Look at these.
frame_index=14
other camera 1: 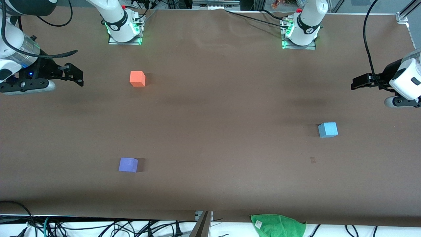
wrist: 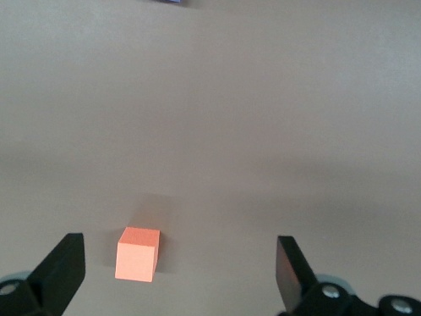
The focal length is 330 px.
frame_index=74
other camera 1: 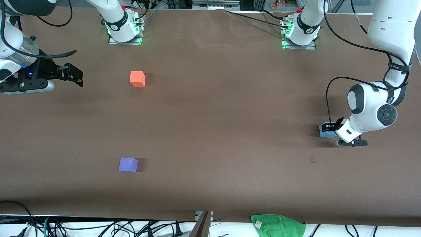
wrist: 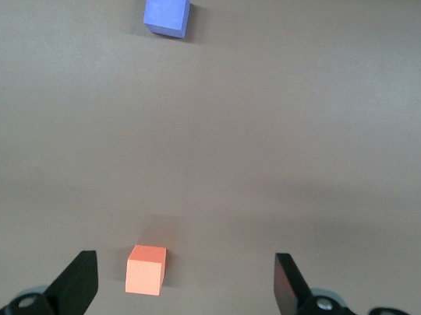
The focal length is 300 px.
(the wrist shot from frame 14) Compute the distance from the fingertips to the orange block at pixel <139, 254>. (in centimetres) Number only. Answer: 40.5
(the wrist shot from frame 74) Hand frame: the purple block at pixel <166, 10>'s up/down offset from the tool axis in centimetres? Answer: up 23.6
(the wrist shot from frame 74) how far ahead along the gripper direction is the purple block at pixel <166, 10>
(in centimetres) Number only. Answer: 32.5
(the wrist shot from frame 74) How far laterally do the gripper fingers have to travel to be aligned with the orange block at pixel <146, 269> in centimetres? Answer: left 9.5
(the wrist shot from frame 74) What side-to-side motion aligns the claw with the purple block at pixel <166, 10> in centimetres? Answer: left 5.0
